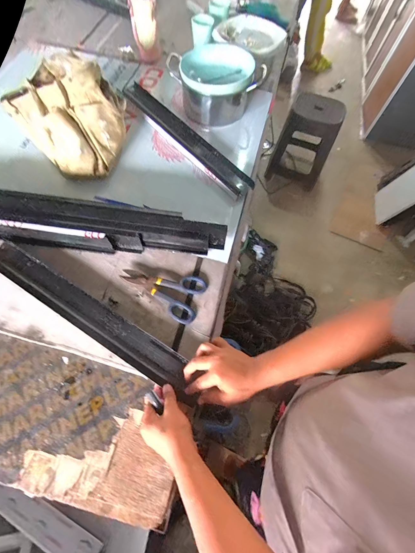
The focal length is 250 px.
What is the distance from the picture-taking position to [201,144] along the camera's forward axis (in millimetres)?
752

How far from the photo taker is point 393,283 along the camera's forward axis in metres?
1.492

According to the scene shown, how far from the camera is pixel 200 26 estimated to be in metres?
0.875

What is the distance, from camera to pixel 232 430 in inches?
45.27

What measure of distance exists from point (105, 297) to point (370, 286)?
4.986 ft

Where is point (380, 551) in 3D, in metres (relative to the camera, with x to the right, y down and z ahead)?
(0.126, 0.201, 0.174)

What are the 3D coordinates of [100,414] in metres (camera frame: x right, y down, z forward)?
(-0.204, 0.266, 0.467)

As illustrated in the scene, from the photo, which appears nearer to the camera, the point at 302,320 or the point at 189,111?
the point at 189,111

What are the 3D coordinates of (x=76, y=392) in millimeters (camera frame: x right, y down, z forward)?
(-258, 231, 483)

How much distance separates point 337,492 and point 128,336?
0.415 meters

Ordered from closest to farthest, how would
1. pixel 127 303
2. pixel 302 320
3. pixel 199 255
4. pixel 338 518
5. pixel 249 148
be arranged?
1. pixel 338 518
2. pixel 127 303
3. pixel 199 255
4. pixel 249 148
5. pixel 302 320

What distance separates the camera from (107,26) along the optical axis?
1.101 meters

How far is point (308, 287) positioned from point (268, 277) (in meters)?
0.271

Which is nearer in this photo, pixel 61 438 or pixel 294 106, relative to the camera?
pixel 61 438

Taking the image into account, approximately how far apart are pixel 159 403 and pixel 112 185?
60.7 cm

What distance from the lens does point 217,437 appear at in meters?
1.125

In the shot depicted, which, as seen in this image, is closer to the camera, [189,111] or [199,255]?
[199,255]

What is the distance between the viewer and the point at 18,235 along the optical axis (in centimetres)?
60.6

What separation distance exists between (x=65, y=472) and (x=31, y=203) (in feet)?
1.766

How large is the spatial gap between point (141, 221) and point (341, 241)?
144.9cm

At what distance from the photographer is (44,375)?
0.496 metres

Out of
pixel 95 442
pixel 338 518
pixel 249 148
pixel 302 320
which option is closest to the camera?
pixel 338 518

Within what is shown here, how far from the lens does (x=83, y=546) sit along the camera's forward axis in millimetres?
635
